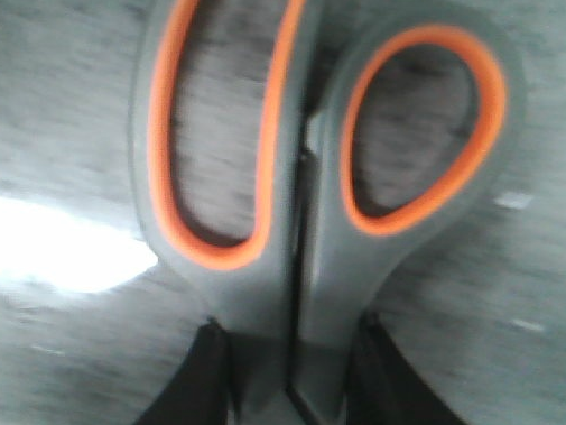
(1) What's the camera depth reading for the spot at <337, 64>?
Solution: Approx. 0.112 m.
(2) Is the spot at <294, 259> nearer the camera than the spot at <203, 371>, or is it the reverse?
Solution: The spot at <203, 371>.
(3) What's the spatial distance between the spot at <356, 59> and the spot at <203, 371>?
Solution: Approx. 0.066 m.
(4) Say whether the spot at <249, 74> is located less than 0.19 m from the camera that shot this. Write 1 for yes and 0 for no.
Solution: 1
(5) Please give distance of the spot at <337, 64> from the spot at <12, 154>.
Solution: Approx. 0.072 m.
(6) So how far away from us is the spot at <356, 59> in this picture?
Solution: Approx. 0.110 m.
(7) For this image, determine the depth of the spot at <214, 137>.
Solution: Approx. 0.125 m.
